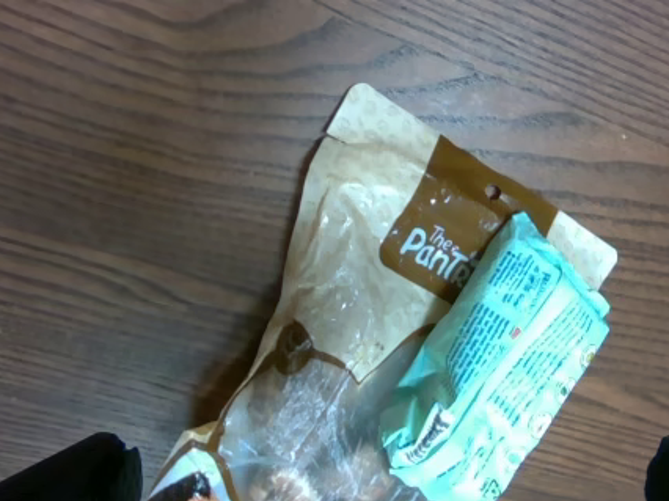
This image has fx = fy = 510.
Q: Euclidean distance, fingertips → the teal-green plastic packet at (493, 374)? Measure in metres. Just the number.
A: 0.129
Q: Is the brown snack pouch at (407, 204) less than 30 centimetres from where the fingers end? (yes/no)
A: Yes.
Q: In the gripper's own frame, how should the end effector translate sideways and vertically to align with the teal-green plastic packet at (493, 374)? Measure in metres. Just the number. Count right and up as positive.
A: 0.050, -0.056
